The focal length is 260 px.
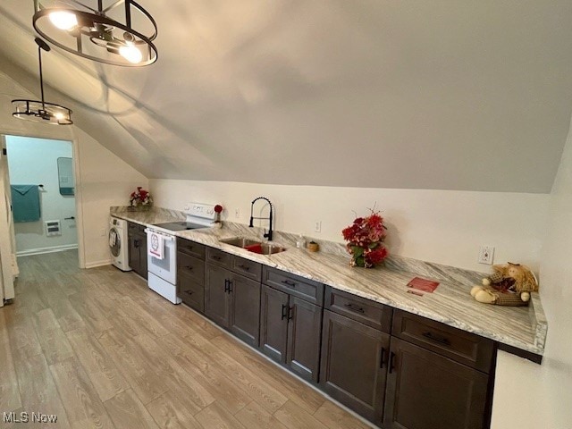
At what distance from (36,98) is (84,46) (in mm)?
2546

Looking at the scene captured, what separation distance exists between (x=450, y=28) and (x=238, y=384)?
2.43 meters

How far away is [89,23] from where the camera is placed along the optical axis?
893 mm

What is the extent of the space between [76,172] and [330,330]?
4.57 metres

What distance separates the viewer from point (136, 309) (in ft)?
9.84

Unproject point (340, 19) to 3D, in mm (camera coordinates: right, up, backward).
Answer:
(242, 875, -1165)

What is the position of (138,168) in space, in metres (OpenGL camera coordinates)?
(-2.65, 0.83, -4.66)

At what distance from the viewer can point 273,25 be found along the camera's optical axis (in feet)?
4.33

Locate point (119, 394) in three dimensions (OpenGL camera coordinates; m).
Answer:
(-1.16, -1.26, -1.81)

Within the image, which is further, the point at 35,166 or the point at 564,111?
the point at 35,166

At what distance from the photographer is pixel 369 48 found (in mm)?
1228

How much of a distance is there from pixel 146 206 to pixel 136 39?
169 inches

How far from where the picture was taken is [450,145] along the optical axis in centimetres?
150

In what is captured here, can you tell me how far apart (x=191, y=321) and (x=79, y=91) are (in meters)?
2.93

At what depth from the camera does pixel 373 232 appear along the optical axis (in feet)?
6.35

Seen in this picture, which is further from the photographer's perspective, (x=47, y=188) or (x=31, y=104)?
(x=47, y=188)

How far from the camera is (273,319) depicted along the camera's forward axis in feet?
6.95

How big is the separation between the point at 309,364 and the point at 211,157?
2.27 meters

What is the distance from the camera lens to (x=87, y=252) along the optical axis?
4301mm

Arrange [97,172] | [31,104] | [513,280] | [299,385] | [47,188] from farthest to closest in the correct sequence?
[47,188] → [97,172] → [31,104] → [299,385] → [513,280]

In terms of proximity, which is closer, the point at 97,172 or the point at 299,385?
the point at 299,385

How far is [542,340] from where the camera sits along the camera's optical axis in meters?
1.04

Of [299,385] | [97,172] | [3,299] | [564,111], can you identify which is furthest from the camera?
[97,172]
